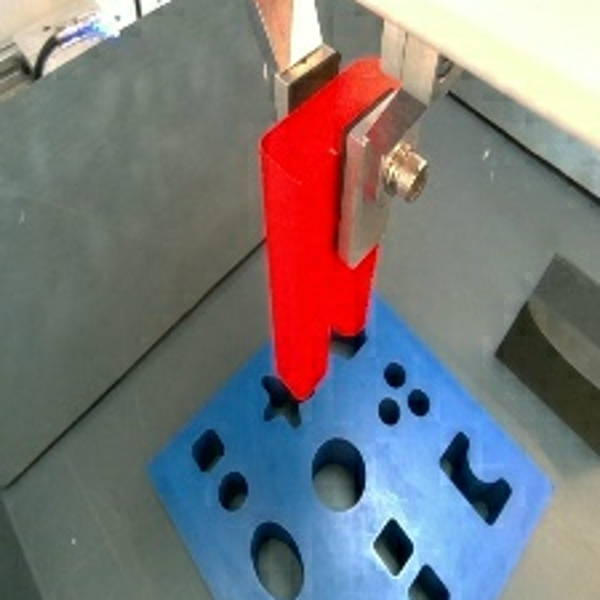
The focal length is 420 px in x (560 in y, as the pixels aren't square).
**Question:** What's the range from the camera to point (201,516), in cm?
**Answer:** 31.6 cm

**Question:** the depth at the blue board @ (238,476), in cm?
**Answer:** 33.3 cm

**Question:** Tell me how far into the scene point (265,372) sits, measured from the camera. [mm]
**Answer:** 365 mm

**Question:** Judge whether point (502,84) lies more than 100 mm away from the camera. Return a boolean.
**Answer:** False

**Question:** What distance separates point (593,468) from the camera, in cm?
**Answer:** 37.4 cm

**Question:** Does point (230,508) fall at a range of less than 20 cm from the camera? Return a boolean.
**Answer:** False

